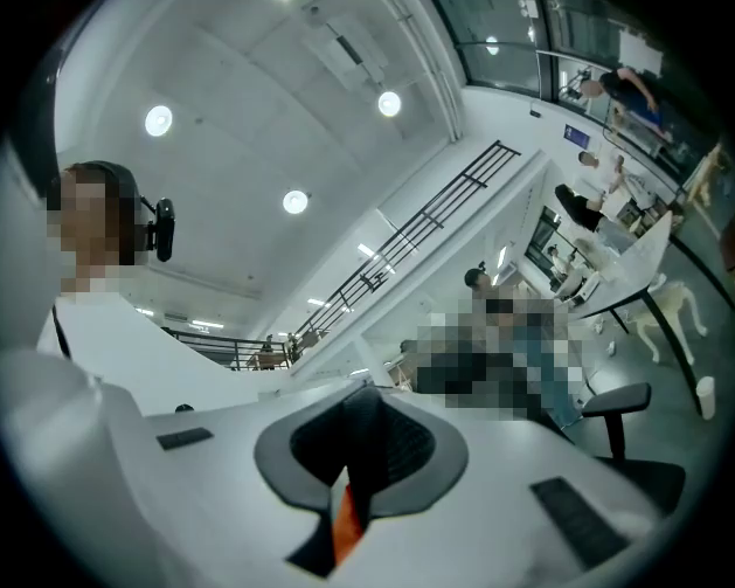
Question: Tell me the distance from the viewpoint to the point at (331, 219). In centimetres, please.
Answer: 489.4 centimetres.

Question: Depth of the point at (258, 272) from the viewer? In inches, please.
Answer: 220.3 inches.

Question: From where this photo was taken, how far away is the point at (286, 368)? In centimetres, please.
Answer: 473.9 centimetres.

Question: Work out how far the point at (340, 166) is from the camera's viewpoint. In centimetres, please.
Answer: 422.9 centimetres.

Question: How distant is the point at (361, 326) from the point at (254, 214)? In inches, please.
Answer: 166.7 inches.

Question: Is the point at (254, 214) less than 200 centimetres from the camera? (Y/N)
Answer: N.

